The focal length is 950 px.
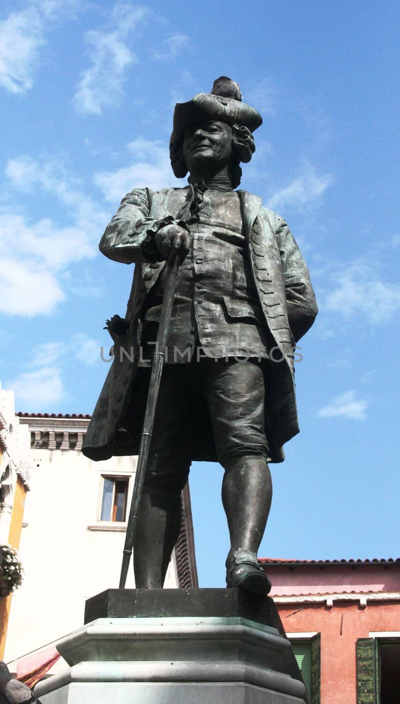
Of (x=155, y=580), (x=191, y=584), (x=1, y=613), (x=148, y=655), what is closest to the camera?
(x=148, y=655)

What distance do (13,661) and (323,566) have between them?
9.83 metres

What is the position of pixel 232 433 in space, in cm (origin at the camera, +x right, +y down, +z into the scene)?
(16, 41, 481)

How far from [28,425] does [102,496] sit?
11.9ft

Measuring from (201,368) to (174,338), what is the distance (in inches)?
8.9

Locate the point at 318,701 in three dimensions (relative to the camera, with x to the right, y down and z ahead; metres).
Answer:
(3.16, 9.33, 25.38)

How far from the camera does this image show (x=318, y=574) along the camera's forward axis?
93.2 feet

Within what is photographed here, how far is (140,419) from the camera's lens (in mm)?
5309

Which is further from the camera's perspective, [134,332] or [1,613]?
[1,613]

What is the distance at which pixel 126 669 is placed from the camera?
153 inches

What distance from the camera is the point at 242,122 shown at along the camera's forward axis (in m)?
5.91

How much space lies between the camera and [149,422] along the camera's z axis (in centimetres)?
465

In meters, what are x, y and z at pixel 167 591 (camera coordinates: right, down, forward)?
(-0.14, 1.04, 4.12)

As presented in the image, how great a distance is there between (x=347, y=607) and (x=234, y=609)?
950 inches

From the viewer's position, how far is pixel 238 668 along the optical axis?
12.5ft

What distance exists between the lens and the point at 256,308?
17.3 feet

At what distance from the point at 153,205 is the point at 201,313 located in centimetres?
100

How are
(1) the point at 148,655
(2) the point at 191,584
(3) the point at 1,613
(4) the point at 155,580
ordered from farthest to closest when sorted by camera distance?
1. (2) the point at 191,584
2. (3) the point at 1,613
3. (4) the point at 155,580
4. (1) the point at 148,655

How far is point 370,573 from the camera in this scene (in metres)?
28.3

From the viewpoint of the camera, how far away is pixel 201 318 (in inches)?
201

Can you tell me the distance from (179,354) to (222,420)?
45cm

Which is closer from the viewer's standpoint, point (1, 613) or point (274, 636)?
point (274, 636)
